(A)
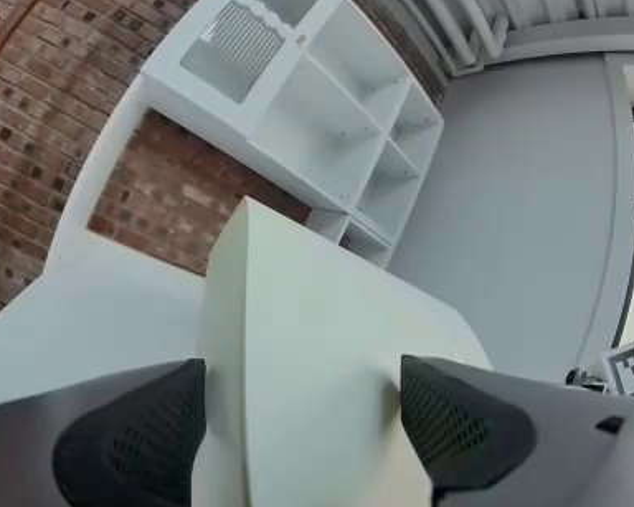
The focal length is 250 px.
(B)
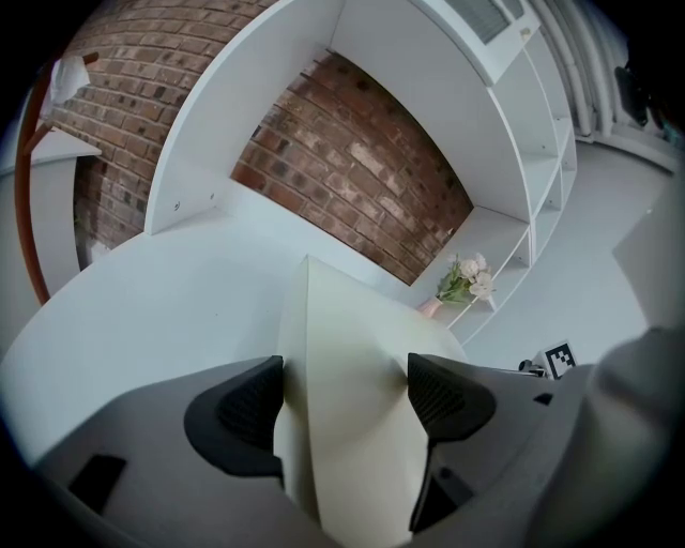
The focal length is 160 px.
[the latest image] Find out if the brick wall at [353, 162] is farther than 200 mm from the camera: Yes.
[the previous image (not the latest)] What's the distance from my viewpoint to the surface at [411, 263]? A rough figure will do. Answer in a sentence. That's 1272 mm.
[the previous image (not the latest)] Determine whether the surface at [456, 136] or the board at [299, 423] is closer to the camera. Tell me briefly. The board at [299, 423], I think.
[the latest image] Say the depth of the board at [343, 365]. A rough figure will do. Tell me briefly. Approximately 98 mm.
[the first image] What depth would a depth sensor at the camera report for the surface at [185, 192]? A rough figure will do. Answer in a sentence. The surface at [185, 192] sits about 795 mm away.
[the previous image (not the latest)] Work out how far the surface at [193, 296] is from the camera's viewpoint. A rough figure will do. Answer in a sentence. It's roughly 823 mm from the lens.
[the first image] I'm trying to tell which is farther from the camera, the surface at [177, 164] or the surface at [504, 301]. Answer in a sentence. The surface at [504, 301] is further.
